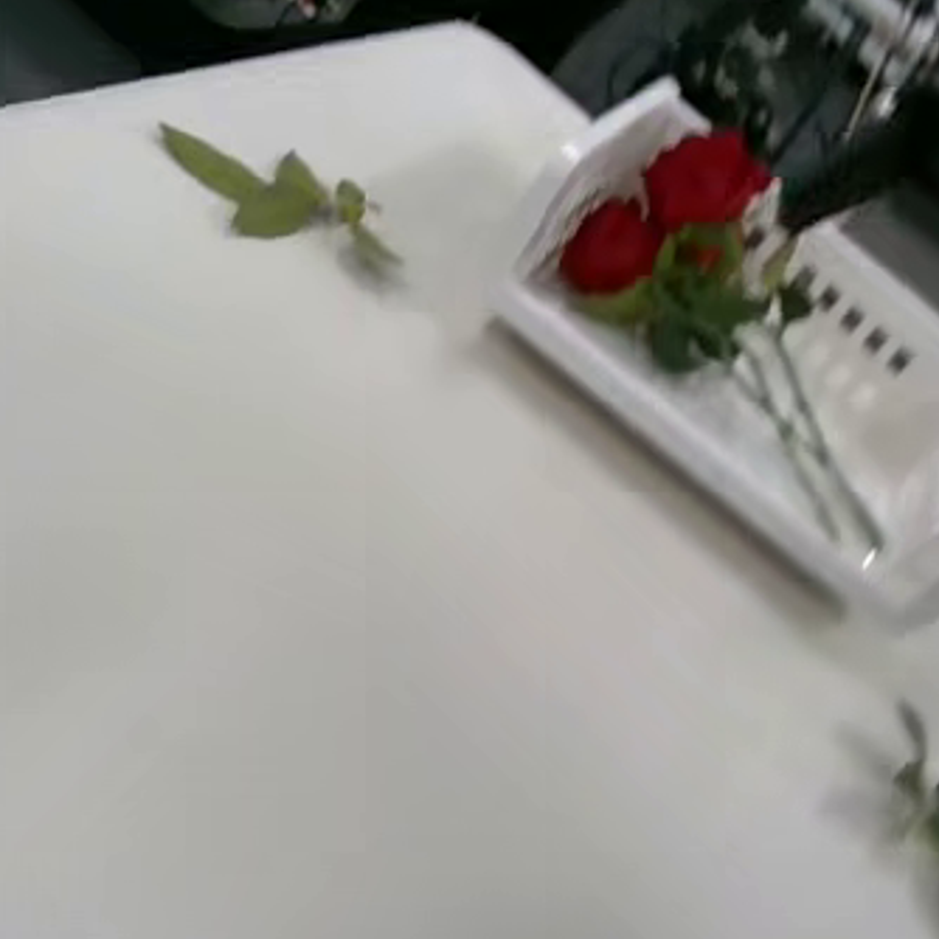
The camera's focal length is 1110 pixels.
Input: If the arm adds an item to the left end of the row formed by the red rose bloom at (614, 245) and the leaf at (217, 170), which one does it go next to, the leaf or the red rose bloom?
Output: The leaf.
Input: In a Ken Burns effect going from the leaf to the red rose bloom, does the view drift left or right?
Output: Right.
